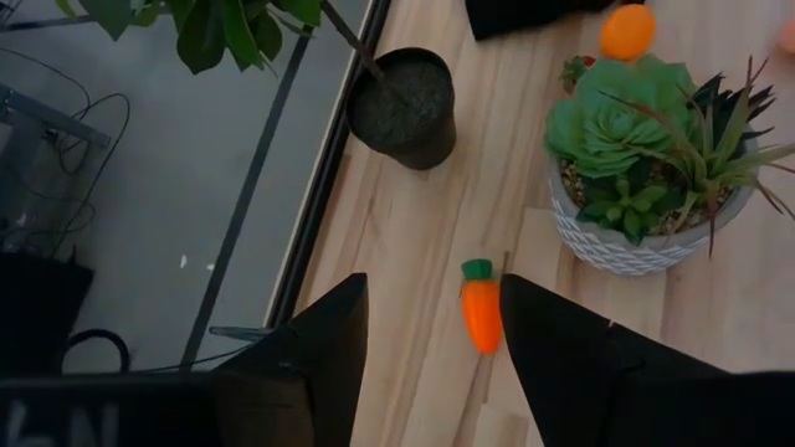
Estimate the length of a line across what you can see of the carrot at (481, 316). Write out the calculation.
Actual span: about 9.3 cm
Opposite edges: (477, 259), (485, 354)
Apparent span = sqrt((485 - 477)^2 + (354 - 259)^2) = 95 px
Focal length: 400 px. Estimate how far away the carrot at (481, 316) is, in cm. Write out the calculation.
Depth = focal length * actual span / apparent span = 400 * 9.3 / 95 = 39.2 cm
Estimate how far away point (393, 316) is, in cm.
44.7
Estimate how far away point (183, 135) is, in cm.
203.5
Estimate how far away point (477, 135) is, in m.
0.475
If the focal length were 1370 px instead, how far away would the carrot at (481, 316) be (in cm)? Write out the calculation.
Depth = focal length * actual span / apparent span = 1370 * 9.3 / 95 = 134.1 cm
